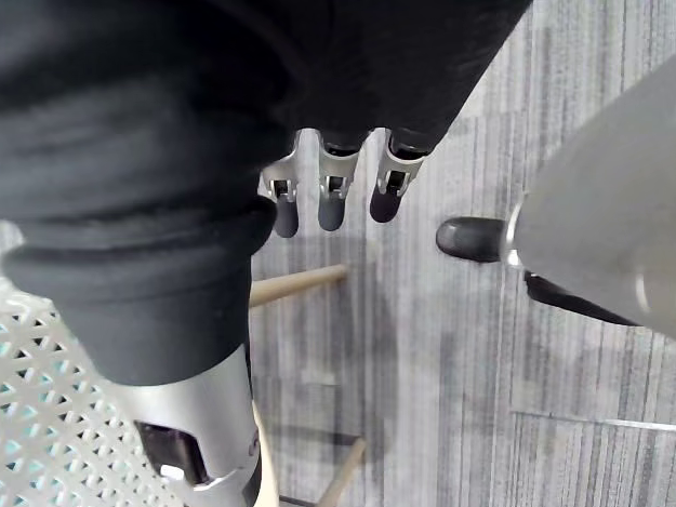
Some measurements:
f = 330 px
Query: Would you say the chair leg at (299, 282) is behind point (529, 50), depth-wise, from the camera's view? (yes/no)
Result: No
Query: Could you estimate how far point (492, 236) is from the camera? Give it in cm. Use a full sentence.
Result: Seen from the camera, point (492, 236) lies at a depth of 54.6 centimetres.
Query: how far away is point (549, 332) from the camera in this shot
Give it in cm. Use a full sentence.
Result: Measured from the camera, point (549, 332) is 55.0 centimetres away.
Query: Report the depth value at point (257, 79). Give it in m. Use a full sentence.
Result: The estimated depth of point (257, 79) from the camera is 0.049 metres.
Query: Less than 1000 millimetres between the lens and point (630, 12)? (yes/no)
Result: Yes
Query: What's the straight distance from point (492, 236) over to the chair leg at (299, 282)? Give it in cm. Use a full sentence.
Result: The segment joining point (492, 236) and the chair leg at (299, 282) has a length of 32.7 centimetres.
